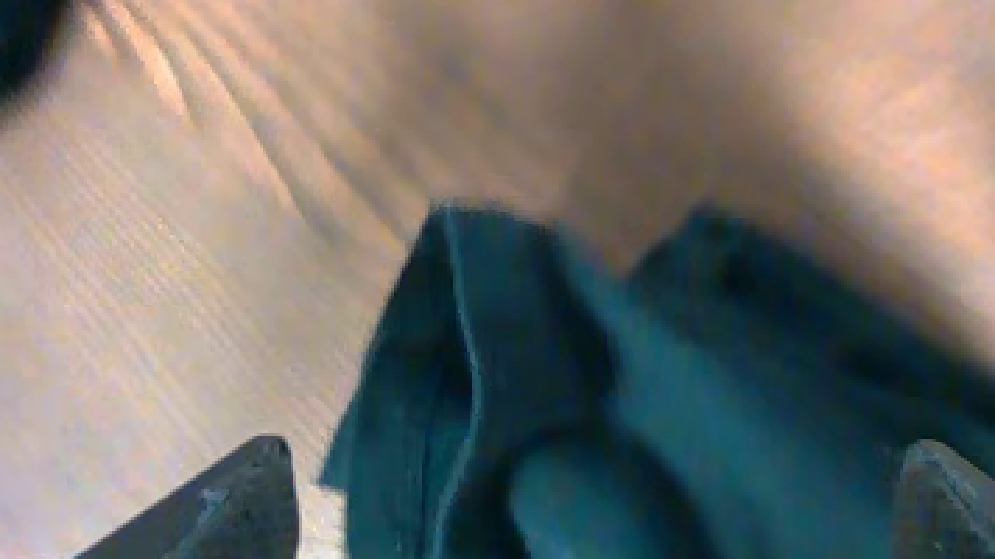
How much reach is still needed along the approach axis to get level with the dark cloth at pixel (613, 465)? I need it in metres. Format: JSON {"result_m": 0.074}
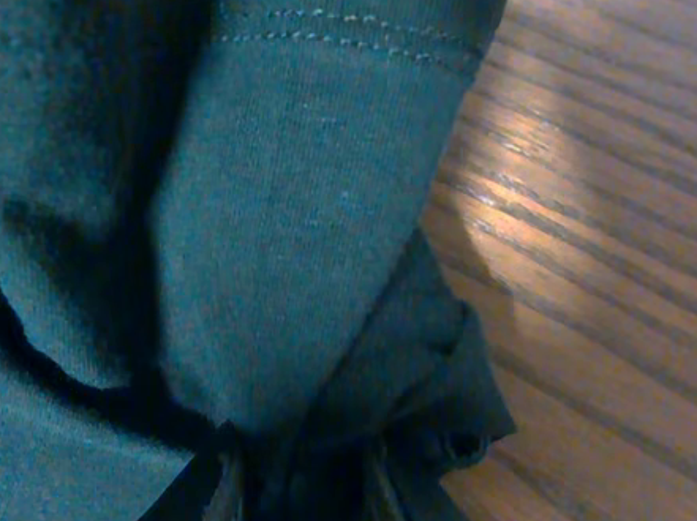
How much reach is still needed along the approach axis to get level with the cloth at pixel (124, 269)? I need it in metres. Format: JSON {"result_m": 0.019}
